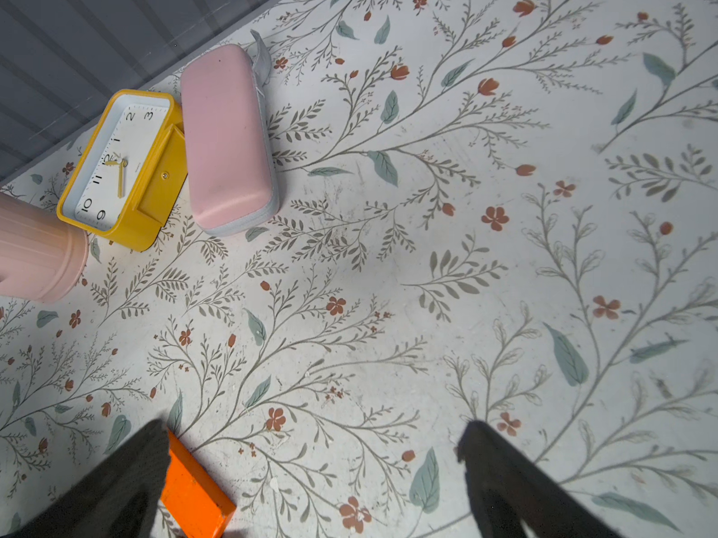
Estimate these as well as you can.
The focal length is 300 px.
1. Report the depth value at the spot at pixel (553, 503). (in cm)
around 6.9cm
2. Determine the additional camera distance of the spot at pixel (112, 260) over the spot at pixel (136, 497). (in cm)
around 21.7cm
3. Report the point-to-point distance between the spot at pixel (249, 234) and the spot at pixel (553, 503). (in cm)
around 25.4cm
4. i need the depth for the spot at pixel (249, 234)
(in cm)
around 26.8cm
